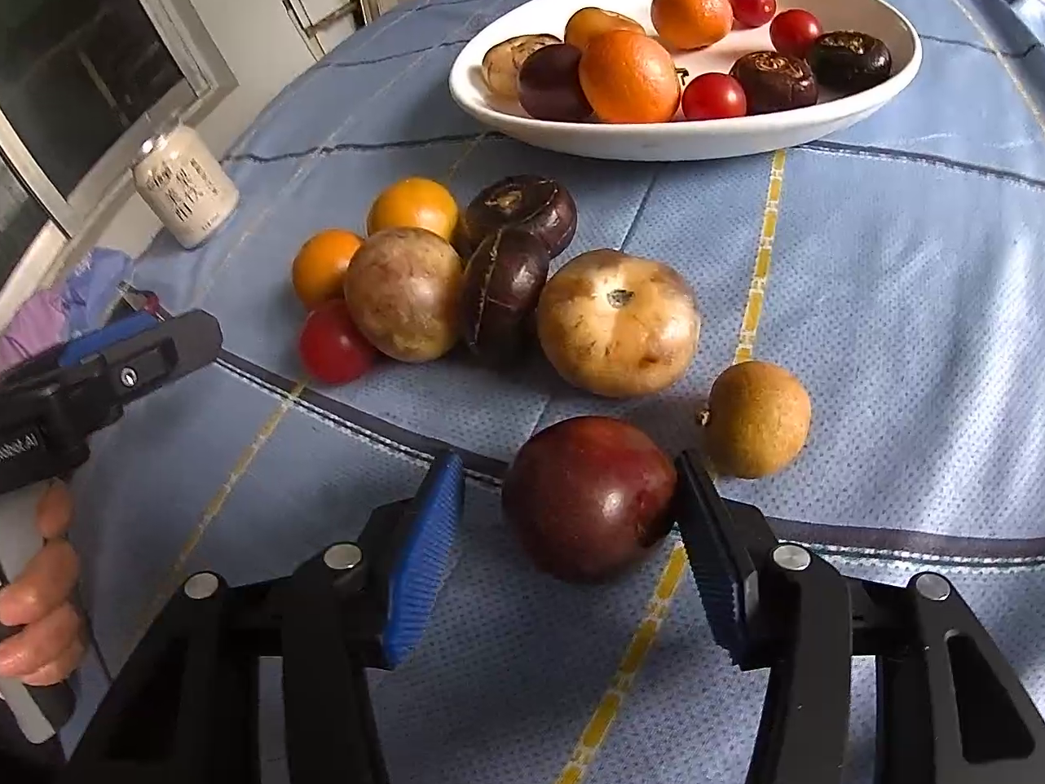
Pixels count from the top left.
Question: In physical terms, which is narrower: the small tan fruit @ (756, 420) or the pale brown fruit @ (618, 323)?
1: the small tan fruit
2: the pale brown fruit
Answer: 1

Question: With fingers that open to 7.1 centimeters, is the dark red plum too wide for the gripper to close around it?
1: Yes
2: No
Answer: 2

Question: which way does the tomato @ (335, 343) need to move to get to the pale brown fruit @ (618, 323)? left or right?
1: left
2: right
Answer: 2

Question: To reach the tomato @ (335, 343), does the small tan fruit @ (756, 420) need to go left or right, judging by the image?
1: left
2: right
Answer: 1

Question: Looking at the picture, would you say the white bowl @ (853, 109) is left or right of the dark red plum?
1: left
2: right
Answer: 2

Question: Imagine the robot picked up the white bowl @ (853, 109) and placed it at the dark red plum. Would it have moved the object closer to the camera or farther from the camera?
1: closer
2: farther
Answer: 1

Question: In the displayed image, does the dark red plum lie down or up relative to the white bowl @ (853, 109)?
1: down
2: up
Answer: 1

Question: To get to the pale brown fruit @ (618, 323), what vertical direction in the photo does the dark red plum need to move in?
1: down
2: up
Answer: 2

